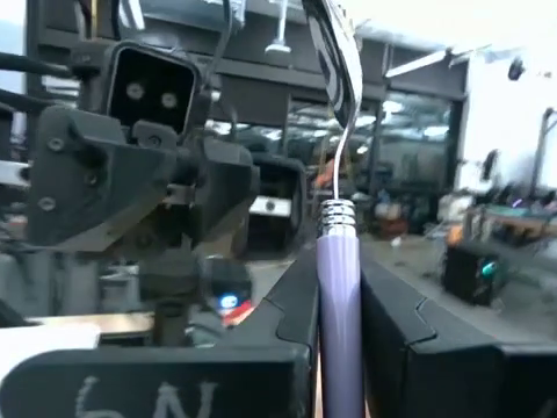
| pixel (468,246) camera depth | 11 feet |
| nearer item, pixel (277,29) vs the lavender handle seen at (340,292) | the lavender handle seen at (340,292) |
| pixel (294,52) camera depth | 14 feet |
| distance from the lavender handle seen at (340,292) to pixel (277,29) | 15 feet |
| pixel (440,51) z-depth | 15 feet |
